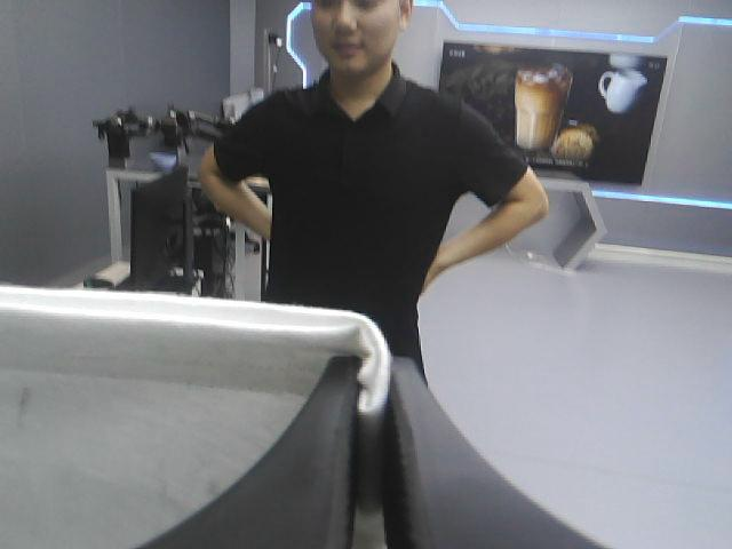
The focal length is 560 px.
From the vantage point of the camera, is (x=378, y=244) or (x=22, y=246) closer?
(x=378, y=244)

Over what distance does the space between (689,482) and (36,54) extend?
11.953 feet

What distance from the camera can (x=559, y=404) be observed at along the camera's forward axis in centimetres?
269.9

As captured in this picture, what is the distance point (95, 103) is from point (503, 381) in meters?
2.935

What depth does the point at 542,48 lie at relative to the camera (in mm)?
4790

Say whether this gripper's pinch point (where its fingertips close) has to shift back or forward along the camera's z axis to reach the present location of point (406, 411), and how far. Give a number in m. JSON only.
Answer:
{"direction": "back", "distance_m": 0.029}

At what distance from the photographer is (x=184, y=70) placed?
459.5cm

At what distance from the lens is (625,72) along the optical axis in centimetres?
473.9

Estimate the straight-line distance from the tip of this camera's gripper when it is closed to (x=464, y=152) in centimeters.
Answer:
108.9

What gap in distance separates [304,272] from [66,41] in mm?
2796

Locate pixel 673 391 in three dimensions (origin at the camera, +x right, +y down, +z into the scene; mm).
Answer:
(1546, 722, 2862)

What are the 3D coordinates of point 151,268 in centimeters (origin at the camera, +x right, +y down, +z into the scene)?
(-83.2, 7.9, 221.4)

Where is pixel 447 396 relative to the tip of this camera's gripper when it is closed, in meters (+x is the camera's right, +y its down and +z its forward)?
(0.392, 0.673, 2.564)

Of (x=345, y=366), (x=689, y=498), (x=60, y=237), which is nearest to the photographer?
(x=345, y=366)

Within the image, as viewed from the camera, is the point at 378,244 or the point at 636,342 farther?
the point at 636,342

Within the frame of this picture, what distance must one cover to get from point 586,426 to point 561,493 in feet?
1.736

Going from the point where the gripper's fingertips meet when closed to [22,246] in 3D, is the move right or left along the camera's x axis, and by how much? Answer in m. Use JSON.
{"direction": "left", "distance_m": 1.873}

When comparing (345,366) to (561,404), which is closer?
(345,366)

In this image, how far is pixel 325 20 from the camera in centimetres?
102.5

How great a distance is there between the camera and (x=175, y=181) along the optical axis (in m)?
2.317

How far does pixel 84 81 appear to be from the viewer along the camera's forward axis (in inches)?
134.63

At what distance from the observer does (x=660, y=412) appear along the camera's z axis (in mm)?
2678

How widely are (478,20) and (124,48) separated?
284.1 cm

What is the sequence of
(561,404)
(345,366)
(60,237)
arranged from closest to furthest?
1. (345,366)
2. (561,404)
3. (60,237)

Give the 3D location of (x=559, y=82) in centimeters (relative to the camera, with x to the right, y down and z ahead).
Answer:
(165.7, -140.3, 483.3)

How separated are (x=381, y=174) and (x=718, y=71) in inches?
184.43

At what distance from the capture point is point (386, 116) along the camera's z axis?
114.5cm
